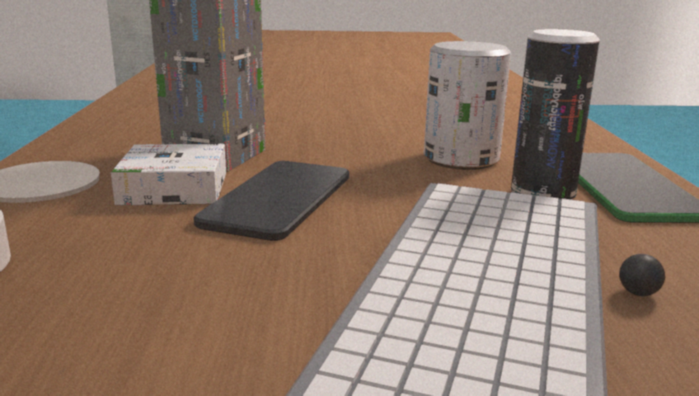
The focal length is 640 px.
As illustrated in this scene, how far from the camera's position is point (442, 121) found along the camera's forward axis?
594mm

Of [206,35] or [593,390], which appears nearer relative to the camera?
[593,390]

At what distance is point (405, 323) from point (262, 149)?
364mm

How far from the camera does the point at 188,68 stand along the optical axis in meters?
0.564

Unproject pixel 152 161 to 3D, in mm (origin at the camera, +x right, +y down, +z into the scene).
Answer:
(-160, -30, 521)

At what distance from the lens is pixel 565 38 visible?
47.3 centimetres

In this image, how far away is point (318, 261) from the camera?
1.374ft

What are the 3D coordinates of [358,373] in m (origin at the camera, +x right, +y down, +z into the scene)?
(0.004, 0.078, 0.285)

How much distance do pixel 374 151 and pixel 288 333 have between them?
34.4 centimetres

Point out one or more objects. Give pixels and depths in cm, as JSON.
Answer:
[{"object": "phone", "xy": [273, 200], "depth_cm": 49.8}, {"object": "box", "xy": [170, 175], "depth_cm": 50.0}, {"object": "ball", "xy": [642, 275], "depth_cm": 37.0}]

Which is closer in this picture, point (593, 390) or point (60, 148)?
point (593, 390)

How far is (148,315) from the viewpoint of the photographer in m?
0.354

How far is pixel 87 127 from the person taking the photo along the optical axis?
0.726 meters

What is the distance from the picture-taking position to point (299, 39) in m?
1.504

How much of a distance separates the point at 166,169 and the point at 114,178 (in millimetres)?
39

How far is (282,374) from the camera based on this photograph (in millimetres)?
306

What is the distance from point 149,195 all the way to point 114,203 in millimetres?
28

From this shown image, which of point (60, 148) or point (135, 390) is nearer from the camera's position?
point (135, 390)
